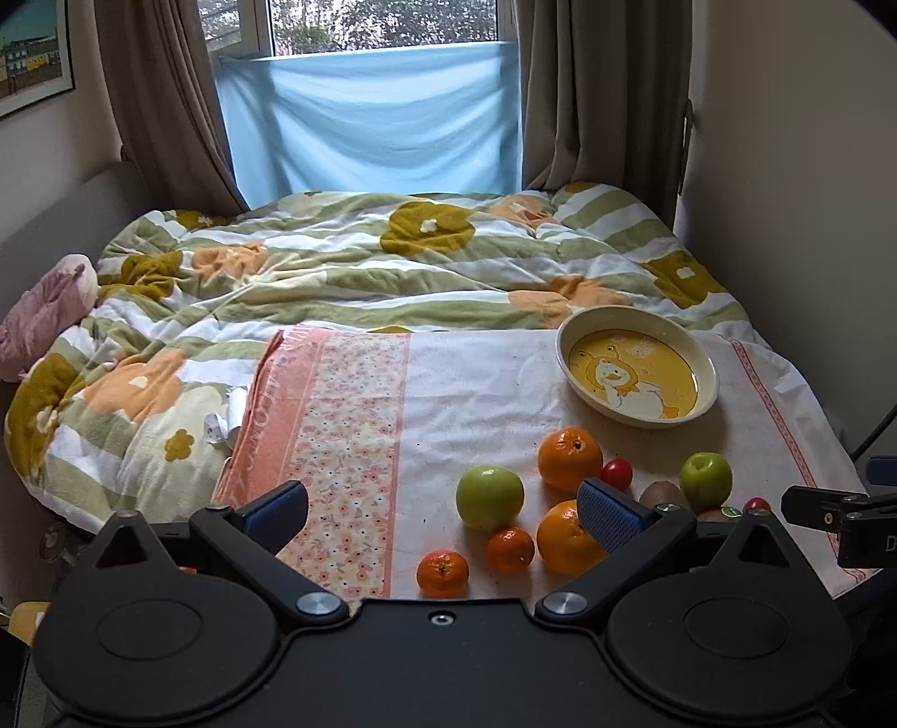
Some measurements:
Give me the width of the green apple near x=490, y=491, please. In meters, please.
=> 0.053
